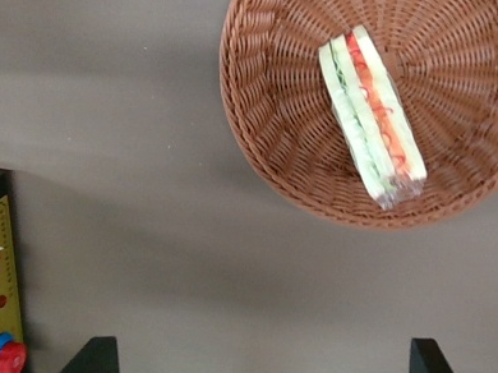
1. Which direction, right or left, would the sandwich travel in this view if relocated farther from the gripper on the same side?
right
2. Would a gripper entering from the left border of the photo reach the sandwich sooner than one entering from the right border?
no
